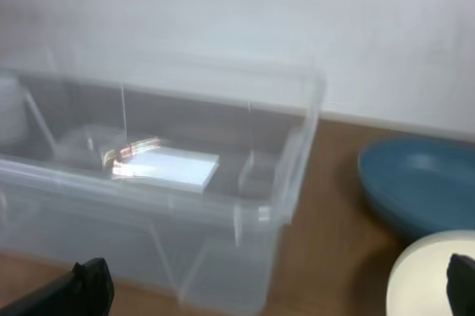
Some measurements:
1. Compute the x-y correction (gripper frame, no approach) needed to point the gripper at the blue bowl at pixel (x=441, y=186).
22.8 centimeters to the right; 15.7 centimeters down
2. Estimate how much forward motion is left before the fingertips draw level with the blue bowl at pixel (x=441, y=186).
32.4 centimeters
